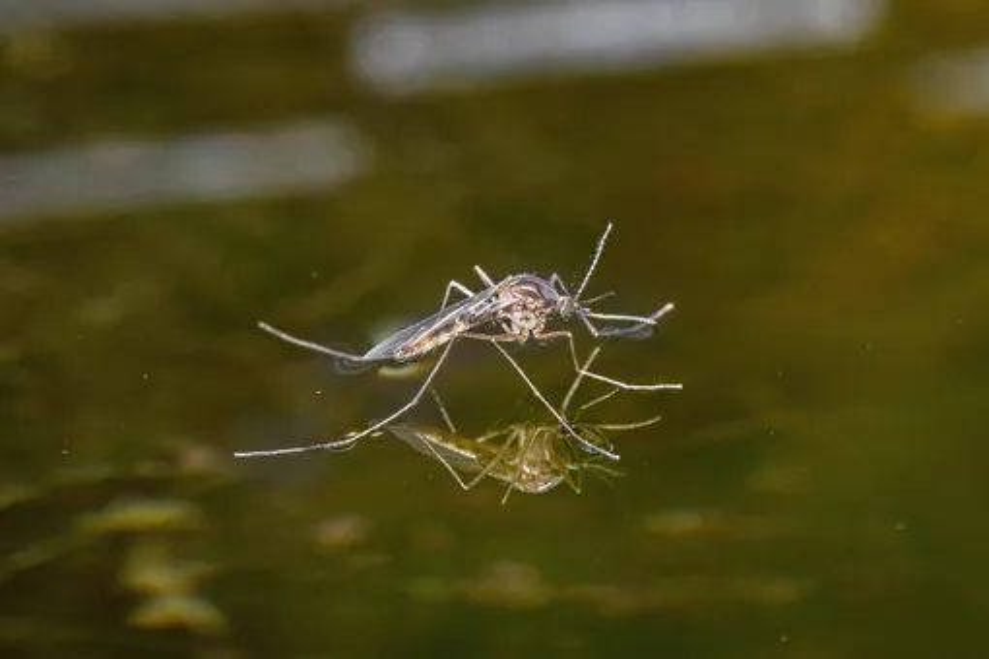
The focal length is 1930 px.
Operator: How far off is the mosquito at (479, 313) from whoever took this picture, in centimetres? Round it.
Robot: around 5 cm
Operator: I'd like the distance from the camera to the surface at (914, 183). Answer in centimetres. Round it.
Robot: around 6 cm
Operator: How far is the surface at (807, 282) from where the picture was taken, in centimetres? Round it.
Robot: around 5 cm
